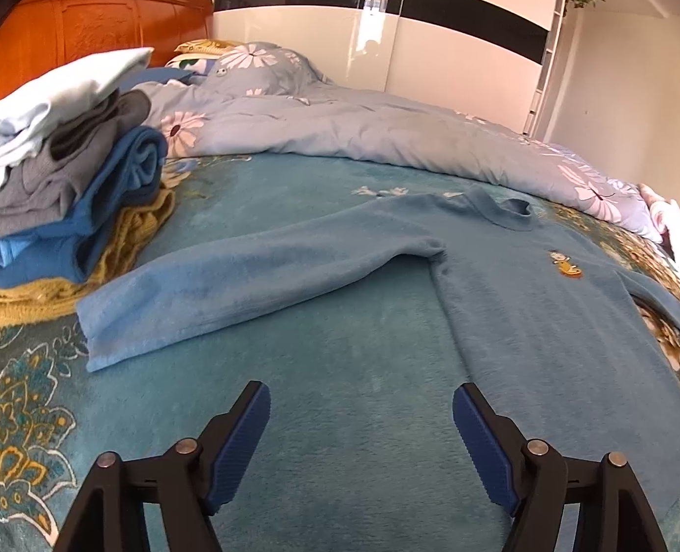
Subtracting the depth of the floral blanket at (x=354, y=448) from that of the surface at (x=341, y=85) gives 135.6 centimetres.
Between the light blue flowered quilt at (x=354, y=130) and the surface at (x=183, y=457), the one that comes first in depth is the surface at (x=183, y=457).
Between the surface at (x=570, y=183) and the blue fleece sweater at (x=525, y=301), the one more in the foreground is the blue fleece sweater at (x=525, y=301).
